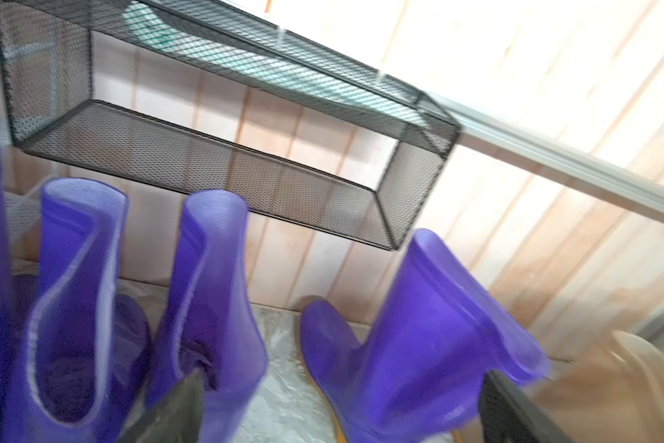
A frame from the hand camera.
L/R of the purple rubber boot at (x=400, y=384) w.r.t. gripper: right
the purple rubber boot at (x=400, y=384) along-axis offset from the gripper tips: 6.0 in
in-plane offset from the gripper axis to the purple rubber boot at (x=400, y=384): 2.3 in to the right, then 8.4 in down
